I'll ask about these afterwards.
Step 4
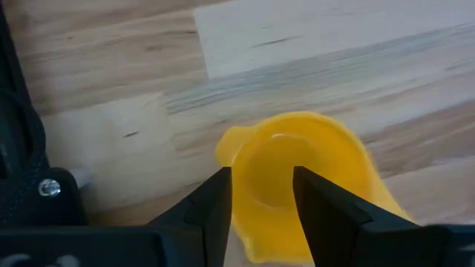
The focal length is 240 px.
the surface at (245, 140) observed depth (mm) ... 130
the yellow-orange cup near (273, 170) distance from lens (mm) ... 140
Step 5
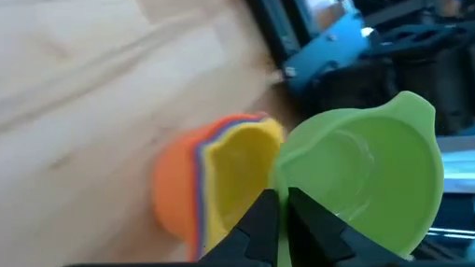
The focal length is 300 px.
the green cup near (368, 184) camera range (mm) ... 129
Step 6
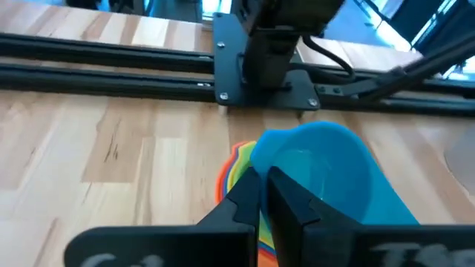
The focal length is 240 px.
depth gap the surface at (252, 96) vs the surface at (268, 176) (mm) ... 184
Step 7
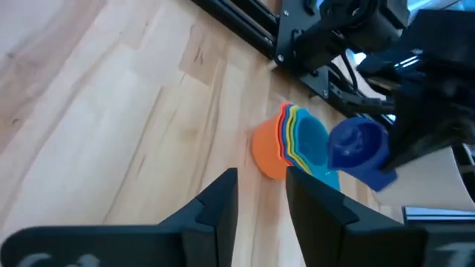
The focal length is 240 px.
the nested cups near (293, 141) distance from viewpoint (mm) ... 254
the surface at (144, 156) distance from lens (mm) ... 215
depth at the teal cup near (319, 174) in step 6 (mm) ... 123
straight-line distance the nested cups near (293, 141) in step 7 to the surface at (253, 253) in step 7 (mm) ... 128
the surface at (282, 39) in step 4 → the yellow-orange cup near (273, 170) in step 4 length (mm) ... 78
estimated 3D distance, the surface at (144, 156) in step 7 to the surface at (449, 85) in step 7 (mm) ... 268
